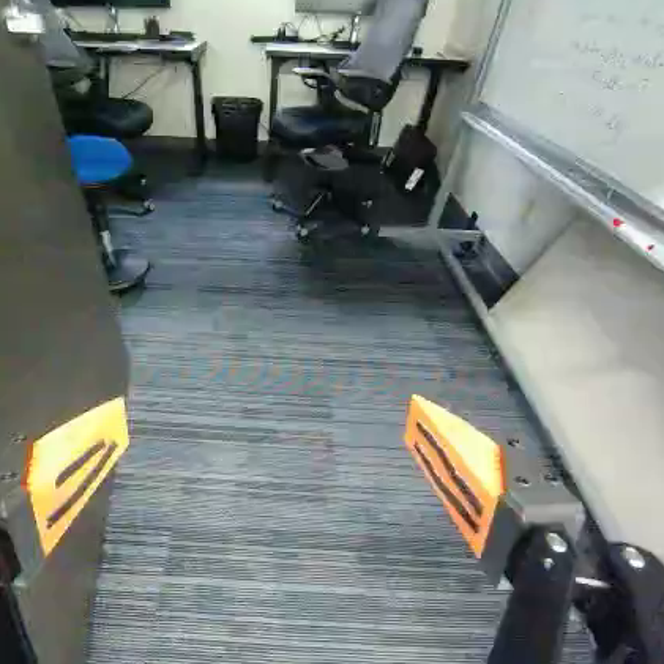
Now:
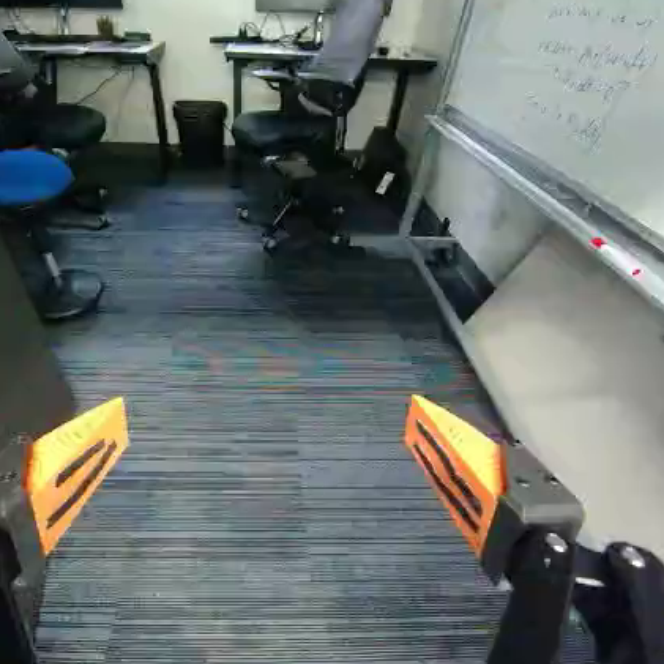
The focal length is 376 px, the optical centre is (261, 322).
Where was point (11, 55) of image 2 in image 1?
[71, 50]
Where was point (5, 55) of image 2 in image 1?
[66, 50]
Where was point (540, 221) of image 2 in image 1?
[565, 211]
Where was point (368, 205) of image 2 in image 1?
[397, 199]
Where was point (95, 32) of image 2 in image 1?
[142, 30]
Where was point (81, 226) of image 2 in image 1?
[125, 211]
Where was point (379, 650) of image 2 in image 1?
[402, 583]
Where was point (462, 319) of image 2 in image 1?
[488, 305]
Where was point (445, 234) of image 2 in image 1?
[472, 227]
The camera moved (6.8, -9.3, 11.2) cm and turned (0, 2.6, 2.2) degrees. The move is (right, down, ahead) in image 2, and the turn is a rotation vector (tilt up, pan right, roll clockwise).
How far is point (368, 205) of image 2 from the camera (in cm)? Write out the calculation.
Same point in image 1: (397, 199)
Lens distortion: small
Corrected for the turn = (397, 199) rotated by (0, -2.6, -2.2) degrees = (373, 196)
Shift in y = 196 - 205 = -9 px, too small to triangulate
Estimated depth ≈ 241.6 cm
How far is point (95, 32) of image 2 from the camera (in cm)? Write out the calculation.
Same point in image 1: (142, 30)
Lens distortion: small
Corrected for the turn = (142, 30) rotated by (0, -2.6, -2.2) degrees = (112, 30)
Shift in x = 112 - 95 = 17 px
Pixels from centre = 112 - 261 = -149 px
Depth = (focal length × move right - pixels from centre × move ahead) / shift = (376 × 6.8 - (-149) × 11.2) / 17 = (2556.8 - (-1668.8)) / 17 = 4225.6 / 17 = 248.6 cm
